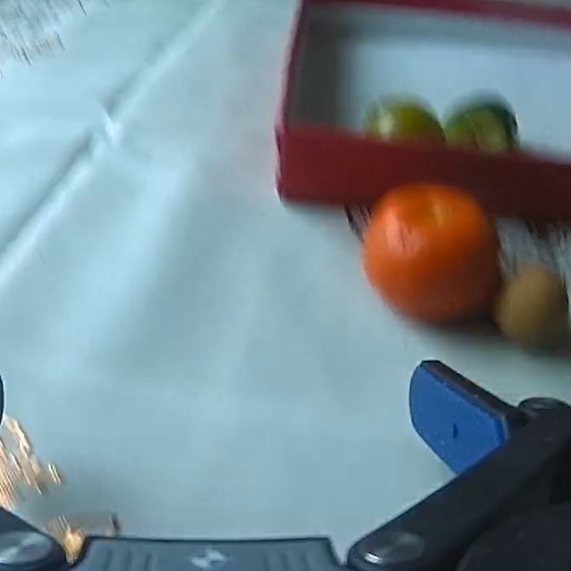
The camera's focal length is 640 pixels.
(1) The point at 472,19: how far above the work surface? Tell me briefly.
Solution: Its height is 1.9 cm.
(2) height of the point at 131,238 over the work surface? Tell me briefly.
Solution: Its height is 0.0 cm.
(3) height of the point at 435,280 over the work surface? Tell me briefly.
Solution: Its height is 1.8 cm.
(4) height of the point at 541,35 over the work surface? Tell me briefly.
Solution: Its height is 1.5 cm.
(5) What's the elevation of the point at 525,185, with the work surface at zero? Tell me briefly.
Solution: Its height is 1.9 cm.
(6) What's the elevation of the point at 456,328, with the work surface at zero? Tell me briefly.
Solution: Its height is 0.0 cm.
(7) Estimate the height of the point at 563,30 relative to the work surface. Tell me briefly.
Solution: Its height is 2.0 cm.
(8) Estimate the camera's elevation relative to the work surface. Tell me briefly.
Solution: It's 14.7 cm up.
